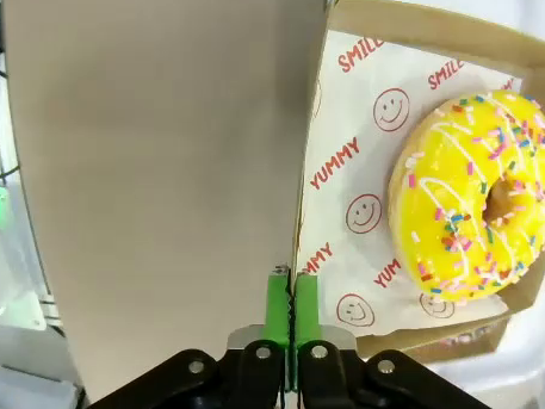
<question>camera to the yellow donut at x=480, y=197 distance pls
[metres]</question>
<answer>approx. 0.14 m</answer>
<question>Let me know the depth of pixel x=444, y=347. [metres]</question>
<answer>approx. 0.40 m</answer>
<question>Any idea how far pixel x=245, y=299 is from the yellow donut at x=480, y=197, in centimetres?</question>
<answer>approx. 28 cm</answer>
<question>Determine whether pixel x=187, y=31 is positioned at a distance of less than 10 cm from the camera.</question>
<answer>no</answer>
